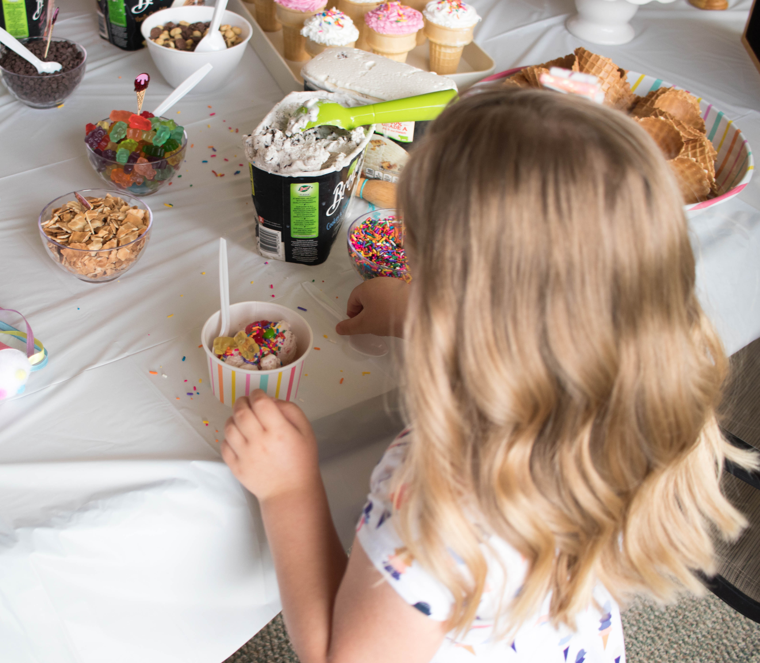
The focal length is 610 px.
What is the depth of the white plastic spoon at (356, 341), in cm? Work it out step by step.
Edge pixels: (302, 285), (387, 352)
Real span parallel to the image plane ≈ 14.4 cm
Span in pixels = √((387 − 302)² + (352 − 285)²) = 108 px
Distance from the camera = focal length × real span / span in pixels = 610 × 14.4 / 108 = 81.3 cm
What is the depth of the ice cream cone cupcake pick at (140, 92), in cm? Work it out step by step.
Edge pixels: (148, 74), (137, 113)
Real span parallel to the image plane ≈ 6.7 cm
Span in pixels = √((148 − 137)² + (113 − 74)²) = 41 px
Distance from the camera = focal length × real span / span in pixels = 610 × 6.7 / 41 = 99.7 cm
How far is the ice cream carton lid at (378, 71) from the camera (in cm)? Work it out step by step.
Edge pixels: (315, 56), (456, 89)
Real span parallel to the image plane ≈ 24.1 cm
Span in pixels = √((456 − 315)² + (89 − 56)²) = 145 px
Distance from the camera = focal length × real span / span in pixels = 610 × 24.1 / 145 = 101.4 cm
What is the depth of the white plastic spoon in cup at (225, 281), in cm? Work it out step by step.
Edge pixels: (224, 238), (224, 335)
Real span parallel to the image plane ≈ 11.2 cm
Span in pixels = 335 − 238 = 97 px
Distance from the camera = focal length × real span / span in pixels = 610 × 11.2 / 97 = 70.4 cm
